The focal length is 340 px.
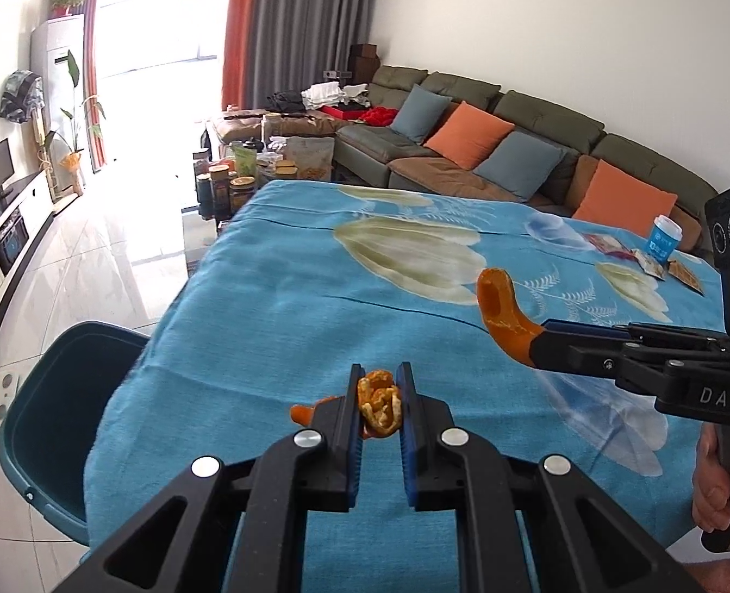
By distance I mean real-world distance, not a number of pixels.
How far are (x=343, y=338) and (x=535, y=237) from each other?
29.8 centimetres

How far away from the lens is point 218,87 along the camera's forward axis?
268.9 centimetres

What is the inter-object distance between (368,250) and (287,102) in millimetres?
2779

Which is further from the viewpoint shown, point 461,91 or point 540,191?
point 461,91

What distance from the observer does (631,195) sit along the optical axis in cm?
104.5

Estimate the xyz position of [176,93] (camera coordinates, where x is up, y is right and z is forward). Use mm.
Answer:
(2426, -2319, 3041)

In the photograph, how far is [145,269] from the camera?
55.71 inches

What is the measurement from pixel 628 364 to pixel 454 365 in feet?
0.402

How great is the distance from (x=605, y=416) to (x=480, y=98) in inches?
86.48

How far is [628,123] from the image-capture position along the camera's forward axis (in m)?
1.173

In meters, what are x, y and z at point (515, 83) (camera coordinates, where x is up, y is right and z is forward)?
(1.409, 0.982, 1.724)

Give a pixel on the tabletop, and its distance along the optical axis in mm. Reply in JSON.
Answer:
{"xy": [278, 329], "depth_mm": 221}

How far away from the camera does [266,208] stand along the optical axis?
0.358 meters

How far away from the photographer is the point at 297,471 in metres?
0.071

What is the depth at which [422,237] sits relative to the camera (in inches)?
13.51

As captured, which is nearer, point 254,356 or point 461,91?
point 254,356

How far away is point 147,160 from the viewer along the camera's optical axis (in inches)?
105.45

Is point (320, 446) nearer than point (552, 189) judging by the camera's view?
Yes
